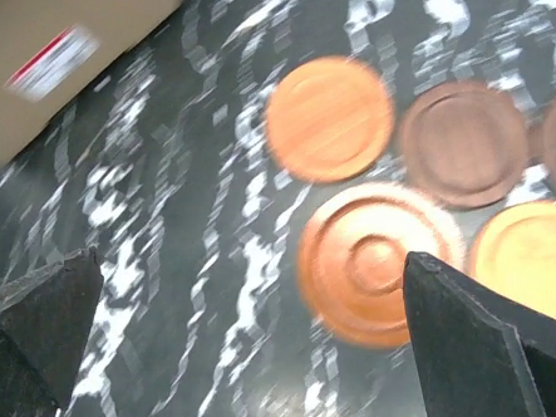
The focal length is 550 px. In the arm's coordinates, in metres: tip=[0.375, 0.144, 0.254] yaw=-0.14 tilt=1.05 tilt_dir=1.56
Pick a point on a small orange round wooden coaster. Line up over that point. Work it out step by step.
Small orange round wooden coaster: at (328, 123)
Spot straight below the gripper: (331, 276)
Error right in the picture ≈ 0.000 m
Error up in the picture ≈ 0.108 m
Picture right, in the arm's axes = (cos(yaw), sin(yaw)) = (cos(-0.14), sin(-0.14)) = (0.990, -0.140)
Picture up, in the arm's axes = (-sin(yaw), cos(yaw)) = (0.140, 0.990)
Move = error right · picture right + error up · picture up = 0.000 · (0.990, -0.140) + 0.108 · (0.140, 0.990) = (0.015, 0.107) m
Goal = tip + move = (0.375, 0.144) + (0.015, 0.107) = (0.390, 0.251) m
Distance to move = √(0.015² + 0.107²) = 0.108 m
Lined up before the move (within 0.02 m)? 0.108 ≥ 0.02, so no
